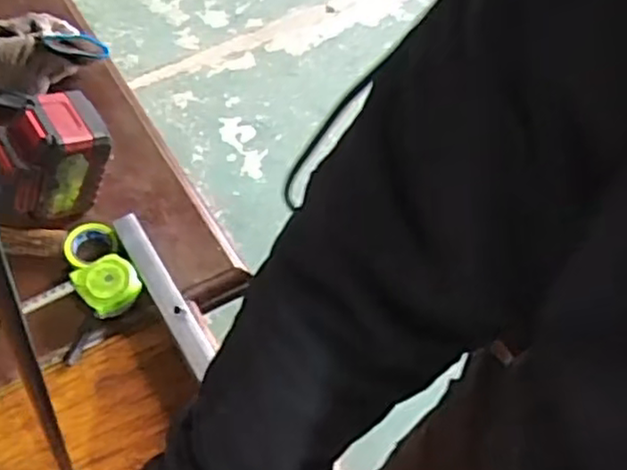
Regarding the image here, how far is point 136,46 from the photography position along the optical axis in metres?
1.924

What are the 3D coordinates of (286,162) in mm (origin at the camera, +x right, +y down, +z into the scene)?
(-77, -181, 1752)

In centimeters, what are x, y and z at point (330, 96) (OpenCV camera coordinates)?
(3.0, -36.3, 187.4)

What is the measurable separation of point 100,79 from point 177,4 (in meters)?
1.375

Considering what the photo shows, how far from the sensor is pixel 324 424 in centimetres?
43.0

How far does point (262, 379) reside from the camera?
1.414 feet

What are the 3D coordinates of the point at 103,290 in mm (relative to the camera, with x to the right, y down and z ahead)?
(-205, 53, 654)

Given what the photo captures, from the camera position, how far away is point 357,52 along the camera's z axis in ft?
6.499

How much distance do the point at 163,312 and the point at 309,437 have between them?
283 mm

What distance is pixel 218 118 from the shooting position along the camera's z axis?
6.017ft

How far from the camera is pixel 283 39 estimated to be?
198.6cm

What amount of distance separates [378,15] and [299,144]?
527 mm

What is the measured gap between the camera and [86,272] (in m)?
0.660

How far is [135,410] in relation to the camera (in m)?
0.634

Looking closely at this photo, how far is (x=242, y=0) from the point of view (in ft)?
6.746

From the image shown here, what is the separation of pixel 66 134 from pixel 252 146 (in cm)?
114.3
